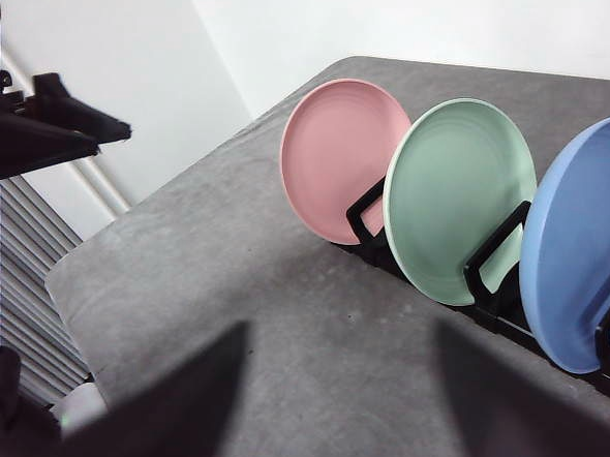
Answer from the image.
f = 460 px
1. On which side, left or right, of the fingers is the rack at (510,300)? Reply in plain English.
Right.
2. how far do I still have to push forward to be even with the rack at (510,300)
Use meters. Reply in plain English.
The rack at (510,300) is 0.29 m ahead.
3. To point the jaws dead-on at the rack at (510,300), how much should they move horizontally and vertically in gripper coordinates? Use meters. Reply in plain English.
The gripper should go 0.17 m to the right and 0.16 m down.
